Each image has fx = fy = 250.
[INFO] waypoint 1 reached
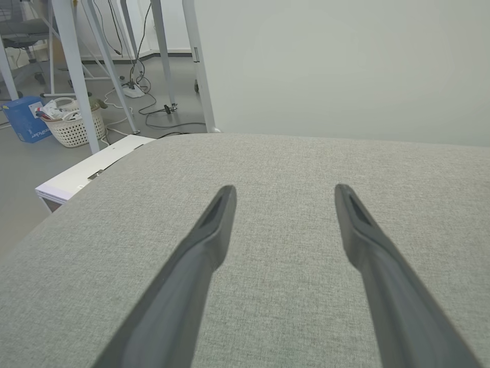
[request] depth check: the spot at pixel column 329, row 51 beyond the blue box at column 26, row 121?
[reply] no
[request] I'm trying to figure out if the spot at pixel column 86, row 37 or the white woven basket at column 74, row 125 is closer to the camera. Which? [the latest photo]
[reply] the white woven basket at column 74, row 125
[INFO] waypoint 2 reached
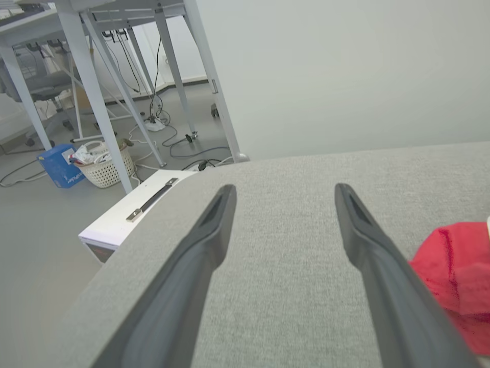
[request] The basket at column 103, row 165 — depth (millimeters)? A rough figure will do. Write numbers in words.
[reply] one thousand two hundred thirty-eight millimetres
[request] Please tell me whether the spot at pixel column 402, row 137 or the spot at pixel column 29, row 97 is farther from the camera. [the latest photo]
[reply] the spot at pixel column 29, row 97
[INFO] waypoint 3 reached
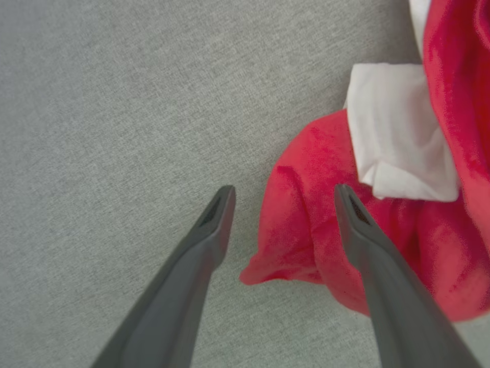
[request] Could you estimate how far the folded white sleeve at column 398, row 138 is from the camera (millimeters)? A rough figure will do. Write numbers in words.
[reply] ninety-nine millimetres
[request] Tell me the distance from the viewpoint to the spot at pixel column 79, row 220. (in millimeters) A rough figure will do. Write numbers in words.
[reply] one hundred sixty-two millimetres
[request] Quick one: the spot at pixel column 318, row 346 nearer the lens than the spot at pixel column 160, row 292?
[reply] no
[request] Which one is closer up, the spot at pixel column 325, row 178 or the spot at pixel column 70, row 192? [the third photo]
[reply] the spot at pixel column 325, row 178
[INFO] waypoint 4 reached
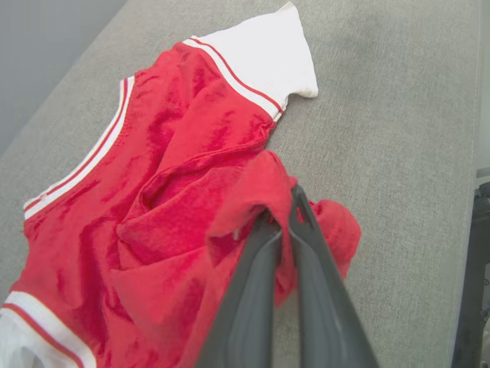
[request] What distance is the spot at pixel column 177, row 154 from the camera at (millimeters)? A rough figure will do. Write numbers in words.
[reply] two hundred thirteen millimetres
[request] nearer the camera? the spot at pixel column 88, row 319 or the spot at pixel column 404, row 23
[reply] the spot at pixel column 88, row 319
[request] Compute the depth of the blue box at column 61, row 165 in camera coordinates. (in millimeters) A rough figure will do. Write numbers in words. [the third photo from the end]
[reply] one thousand three hundred forty-six millimetres
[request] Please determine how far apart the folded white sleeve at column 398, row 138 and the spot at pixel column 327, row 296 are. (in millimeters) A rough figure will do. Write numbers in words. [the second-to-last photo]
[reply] ninety-eight millimetres
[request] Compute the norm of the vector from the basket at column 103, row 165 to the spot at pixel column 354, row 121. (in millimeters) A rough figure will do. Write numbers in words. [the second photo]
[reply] one thousand one hundred forty millimetres
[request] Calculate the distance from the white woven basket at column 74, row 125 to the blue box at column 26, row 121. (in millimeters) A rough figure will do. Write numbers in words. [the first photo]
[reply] two hundred ninety-two millimetres
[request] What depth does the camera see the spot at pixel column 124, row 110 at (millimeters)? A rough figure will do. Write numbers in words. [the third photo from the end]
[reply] two thousand five hundred ninety-three millimetres
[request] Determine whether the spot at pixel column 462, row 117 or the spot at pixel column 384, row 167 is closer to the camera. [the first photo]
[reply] the spot at pixel column 384, row 167
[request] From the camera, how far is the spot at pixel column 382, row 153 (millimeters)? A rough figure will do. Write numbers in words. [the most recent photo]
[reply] two hundred sixteen millimetres
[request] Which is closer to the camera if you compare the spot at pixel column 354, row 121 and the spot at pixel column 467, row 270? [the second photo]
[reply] the spot at pixel column 467, row 270
